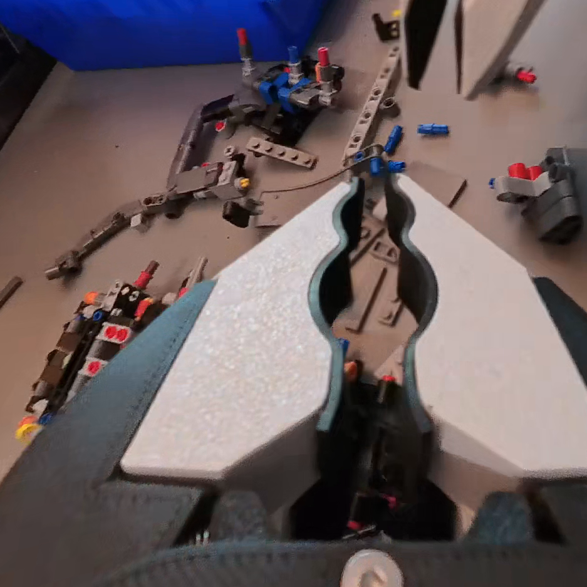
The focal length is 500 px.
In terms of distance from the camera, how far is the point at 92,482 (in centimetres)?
7.0

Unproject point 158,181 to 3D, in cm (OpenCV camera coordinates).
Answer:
(-8.4, -7.7, 34.5)

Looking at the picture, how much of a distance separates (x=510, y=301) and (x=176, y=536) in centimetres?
6.1

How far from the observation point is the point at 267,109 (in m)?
0.301

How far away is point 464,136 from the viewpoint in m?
0.231

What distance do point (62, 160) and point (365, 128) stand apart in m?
0.270

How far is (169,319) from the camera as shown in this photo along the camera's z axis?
3.62 inches

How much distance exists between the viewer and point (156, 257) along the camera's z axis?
314 millimetres

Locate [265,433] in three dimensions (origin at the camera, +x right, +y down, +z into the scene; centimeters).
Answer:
(-0.3, 1.8, 7.2)

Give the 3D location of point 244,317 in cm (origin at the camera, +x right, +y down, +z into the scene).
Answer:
(-0.7, 0.3, 9.0)

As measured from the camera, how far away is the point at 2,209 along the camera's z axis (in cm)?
43.3

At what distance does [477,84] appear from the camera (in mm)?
135

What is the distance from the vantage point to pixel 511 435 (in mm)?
66

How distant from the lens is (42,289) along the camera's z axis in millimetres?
359
